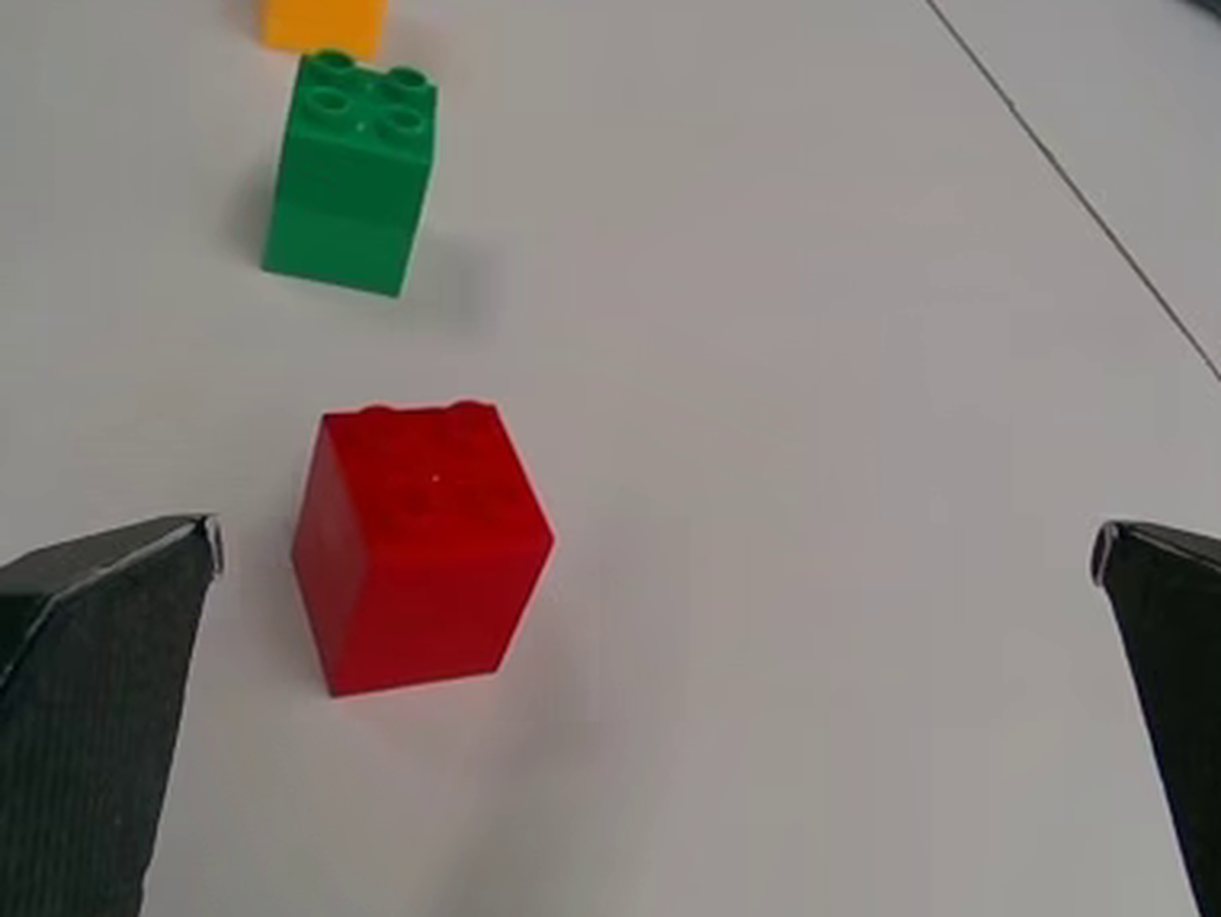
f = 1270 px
(1) Can you estimate how long the small green studded plastic brick is (meters)?
Solution: Roughly 0.04 m at its longest.
(2) Quick check: width of the small green studded plastic brick (meters)?
Solution: 0.03 m wide.
